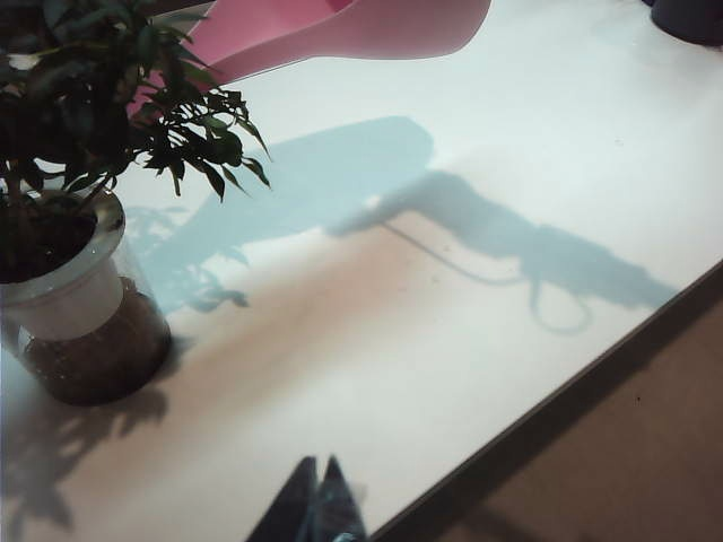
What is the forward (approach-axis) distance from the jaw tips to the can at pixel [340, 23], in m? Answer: 0.337 m in the pointing direction.
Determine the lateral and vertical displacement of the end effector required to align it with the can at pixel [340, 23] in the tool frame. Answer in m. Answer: The alignment correction needed for the can at pixel [340, 23] in gripper coordinates is 0.015 m to the left and 0.057 m up.
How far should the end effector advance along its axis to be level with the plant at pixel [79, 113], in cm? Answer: 15.4 cm more.
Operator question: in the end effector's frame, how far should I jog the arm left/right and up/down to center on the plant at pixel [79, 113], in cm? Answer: You'd move 11.3 cm to the left and 3.3 cm up.
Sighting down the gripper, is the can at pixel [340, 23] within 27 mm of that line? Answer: nope
